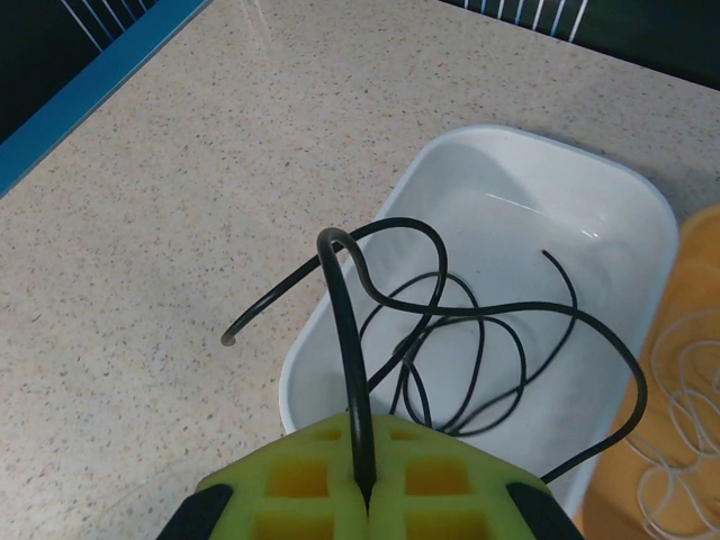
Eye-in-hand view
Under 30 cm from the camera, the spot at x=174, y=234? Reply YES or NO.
NO
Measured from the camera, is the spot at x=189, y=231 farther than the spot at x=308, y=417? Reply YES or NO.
YES
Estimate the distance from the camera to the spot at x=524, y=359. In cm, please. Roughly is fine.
29
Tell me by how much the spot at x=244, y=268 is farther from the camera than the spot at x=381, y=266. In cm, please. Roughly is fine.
5
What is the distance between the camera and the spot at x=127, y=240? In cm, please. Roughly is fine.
37
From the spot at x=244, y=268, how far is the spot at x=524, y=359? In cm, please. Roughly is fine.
22
